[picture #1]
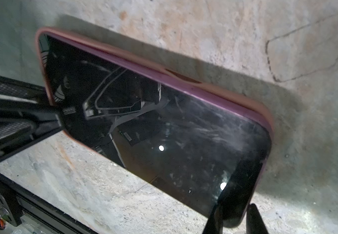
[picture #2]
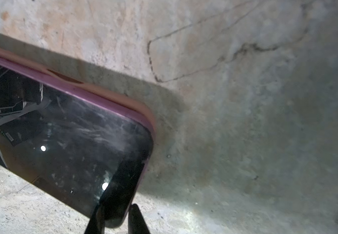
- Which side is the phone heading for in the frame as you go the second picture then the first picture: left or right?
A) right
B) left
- A) right
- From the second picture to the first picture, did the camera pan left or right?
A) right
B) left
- B) left
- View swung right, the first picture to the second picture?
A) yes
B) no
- A) yes
